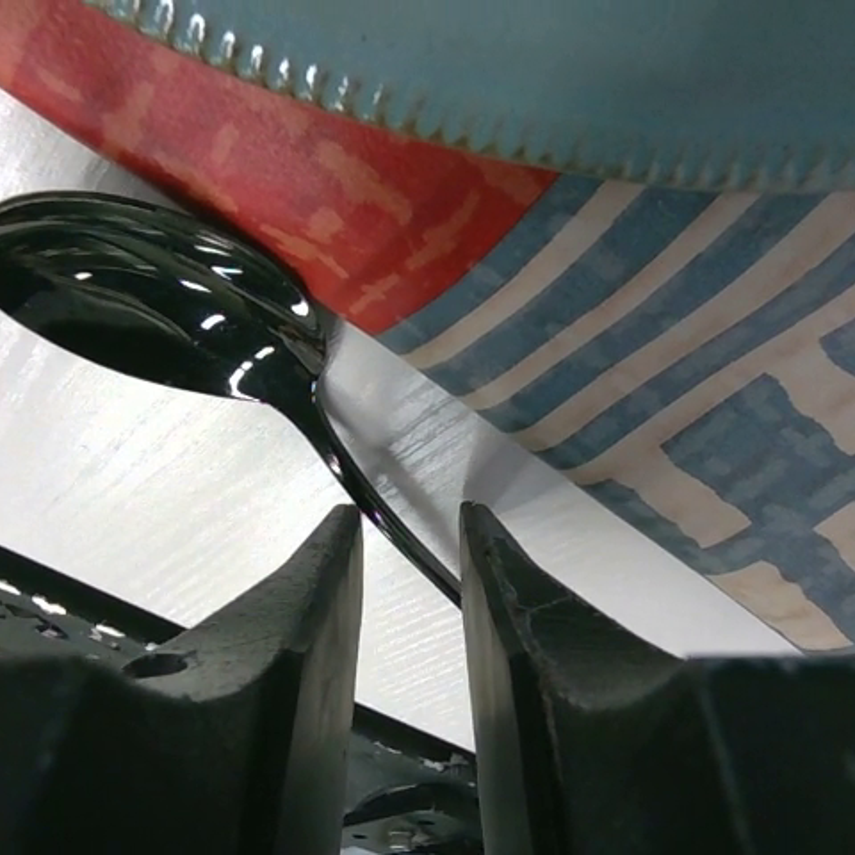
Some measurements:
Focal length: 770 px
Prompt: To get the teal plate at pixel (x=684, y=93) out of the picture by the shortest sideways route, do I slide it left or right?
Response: right

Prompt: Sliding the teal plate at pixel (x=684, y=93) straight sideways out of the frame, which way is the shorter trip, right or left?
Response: right

